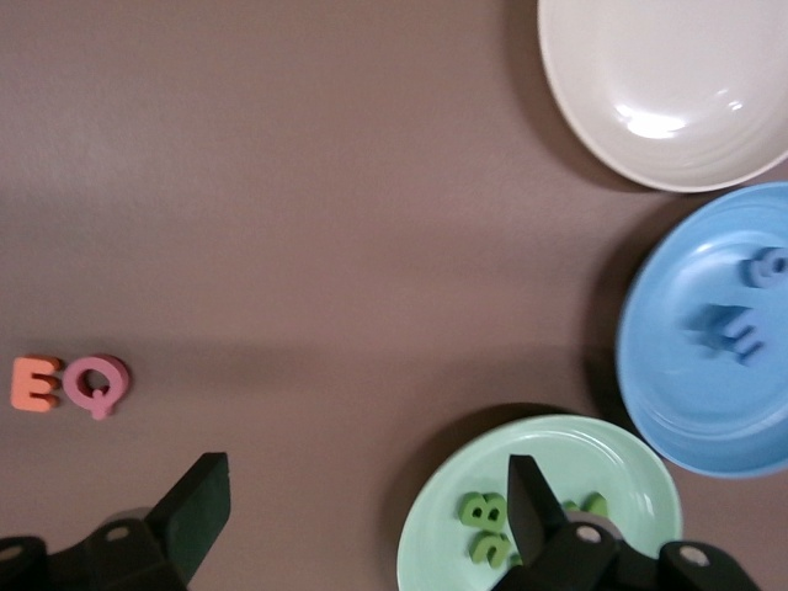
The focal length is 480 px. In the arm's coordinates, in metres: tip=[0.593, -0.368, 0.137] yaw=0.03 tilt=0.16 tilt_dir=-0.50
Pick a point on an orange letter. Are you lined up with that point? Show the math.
Orange letter: at (33, 382)
Where the gripper would land: (351, 362)
Error right in the picture ≈ -0.184 m
Error up in the picture ≈ 0.001 m
Picture right, in the arm's axes = (cos(yaw), sin(yaw)) = (cos(0.03), sin(0.03)) = (1.000, 0.030)
Picture up, in the arm's axes = (-sin(yaw), cos(yaw)) = (-0.030, 1.000)
Move = error right × picture right + error up × picture up = -0.184 × (1.000, 0.030) + 0.001 × (-0.030, 1.000) = (-0.184, -0.005) m
Goal = tip + move = (0.593, -0.368) + (-0.184, -0.005) = (0.409, -0.373) m
Distance to move = √((-0.184)² + (-0.005)²) = 0.184 m
Lined up (within 0.02 m)? 0.184 ≥ 0.02, so no
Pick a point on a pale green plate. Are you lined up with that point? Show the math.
Pale green plate: at (584, 454)
Where the gripper would land: (351, 362)
Error right in the picture ≈ 0.158 m
Error up in the picture ≈ -0.076 m
Picture right, in the arm's axes = (cos(yaw), sin(yaw)) = (cos(0.03), sin(0.03)) = (1.000, 0.030)
Picture up, in the arm's axes = (-sin(yaw), cos(yaw)) = (-0.030, 1.000)
Move = error right × picture right + error up × picture up = 0.158 × (1.000, 0.030) + (-0.076) × (-0.030, 1.000) = (0.160, -0.071) m
Goal = tip + move = (0.593, -0.368) + (0.160, -0.071) = (0.753, -0.439) m
Distance to move = √(0.160² + (-0.071)²) = 0.175 m
Lined up (within 0.02 m)? 0.175 ≥ 0.02, so no
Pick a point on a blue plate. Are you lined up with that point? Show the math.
Blue plate: at (704, 320)
Where the gripper would land: (351, 362)
Error right in the picture ≈ 0.242 m
Error up in the picture ≈ 0.017 m
Picture right, in the arm's axes = (cos(yaw), sin(yaw)) = (cos(0.03), sin(0.03)) = (1.000, 0.030)
Picture up, in the arm's axes = (-sin(yaw), cos(yaw)) = (-0.030, 1.000)
Move = error right × picture right + error up × picture up = 0.242 × (1.000, 0.030) + 0.017 × (-0.030, 1.000) = (0.241, 0.024) m
Goal = tip + move = (0.593, -0.368) + (0.241, 0.024) = (0.834, -0.344) m
Distance to move = √(0.241² + 0.024²) = 0.242 m
Lined up (within 0.02 m)? 0.242 ≥ 0.02, so no
